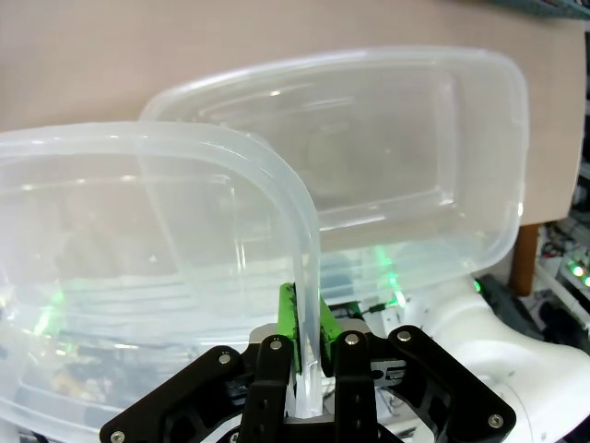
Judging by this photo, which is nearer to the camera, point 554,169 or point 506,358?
point 506,358

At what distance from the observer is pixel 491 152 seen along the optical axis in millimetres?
342

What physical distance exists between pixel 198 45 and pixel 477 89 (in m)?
0.300

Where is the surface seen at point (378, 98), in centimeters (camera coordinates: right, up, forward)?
(8.5, 13.2, 31.8)

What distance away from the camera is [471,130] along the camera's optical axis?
337 mm

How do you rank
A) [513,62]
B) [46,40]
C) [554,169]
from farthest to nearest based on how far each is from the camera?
[554,169] → [513,62] → [46,40]

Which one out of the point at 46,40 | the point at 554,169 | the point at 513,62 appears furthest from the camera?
the point at 554,169

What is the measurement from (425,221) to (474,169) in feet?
0.291

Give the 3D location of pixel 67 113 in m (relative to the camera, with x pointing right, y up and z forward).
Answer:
(-0.252, 0.127, 0.295)

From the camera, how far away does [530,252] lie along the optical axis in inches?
55.98

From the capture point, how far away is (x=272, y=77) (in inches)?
11.93

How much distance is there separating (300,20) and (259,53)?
51 mm

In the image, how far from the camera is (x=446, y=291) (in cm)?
44.2

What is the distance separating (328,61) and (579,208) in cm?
155.6

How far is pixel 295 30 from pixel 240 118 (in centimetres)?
10.3

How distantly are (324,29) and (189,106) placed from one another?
15.3cm

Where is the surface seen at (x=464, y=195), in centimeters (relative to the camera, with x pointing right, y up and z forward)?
(20.5, 4.0, 37.1)

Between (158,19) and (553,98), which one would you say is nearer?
(158,19)

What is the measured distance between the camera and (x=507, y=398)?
28.3 centimetres

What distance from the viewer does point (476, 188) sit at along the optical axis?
36.6 centimetres

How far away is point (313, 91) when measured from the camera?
0.312 m

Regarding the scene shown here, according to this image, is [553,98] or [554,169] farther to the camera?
[554,169]

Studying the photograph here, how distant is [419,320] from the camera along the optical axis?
17.84 inches
